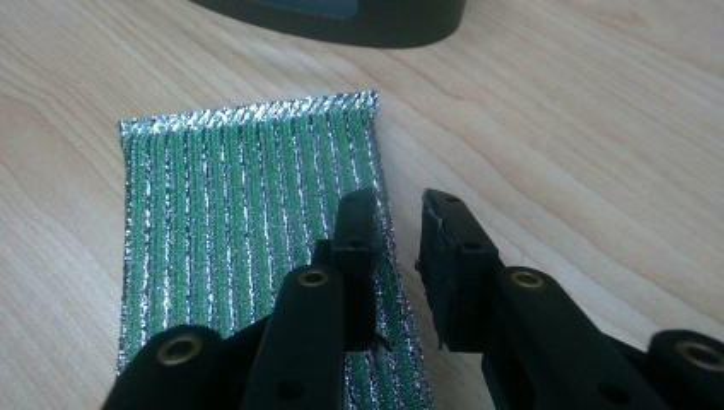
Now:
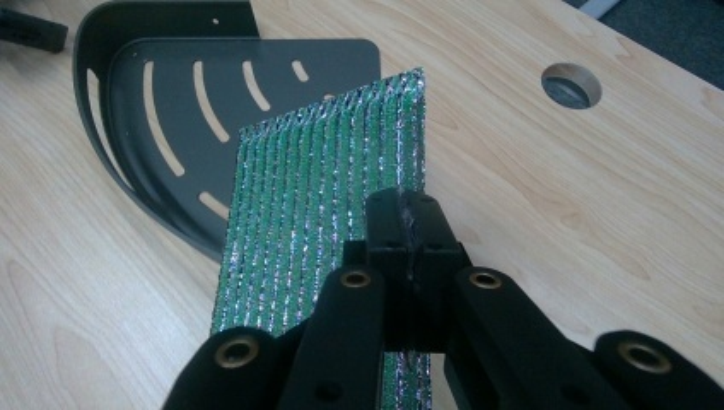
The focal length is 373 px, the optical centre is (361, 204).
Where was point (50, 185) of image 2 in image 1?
out of view
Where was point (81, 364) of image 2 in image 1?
[19, 132]
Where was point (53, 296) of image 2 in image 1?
out of view
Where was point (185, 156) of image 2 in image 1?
out of view
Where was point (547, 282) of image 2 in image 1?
[673, 25]
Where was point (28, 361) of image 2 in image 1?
out of view
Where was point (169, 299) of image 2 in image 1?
[149, 54]
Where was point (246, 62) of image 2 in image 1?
out of view
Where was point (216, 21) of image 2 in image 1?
out of view
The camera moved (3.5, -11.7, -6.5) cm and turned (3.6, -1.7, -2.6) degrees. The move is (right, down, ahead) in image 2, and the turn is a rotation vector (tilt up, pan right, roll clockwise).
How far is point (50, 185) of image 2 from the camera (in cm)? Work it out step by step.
Match in image 1: out of view, so can't triangulate
Estimated depth ≈ 25.8 cm
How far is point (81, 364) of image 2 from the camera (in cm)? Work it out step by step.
Match in image 1: (19, 132)
Lens distortion: small
Without the rotation = (19, 132) rotated by (-3.6, 1.7, 2.6) degrees = (45, 143)
Parallax in y = 143 − 364 = -221 px
Pixels from centre = 143 − 204 = -61 px
Depth = (focal length × move down − pixels from centre × move ahead) ÷ parallax = (373 × (-11.7) − (-61) × (-6.5)) ÷ (-221) = (-4364.1 − 396.5) ÷ (-221) = -4760.6 ÷ (-221) = 21.5 cm
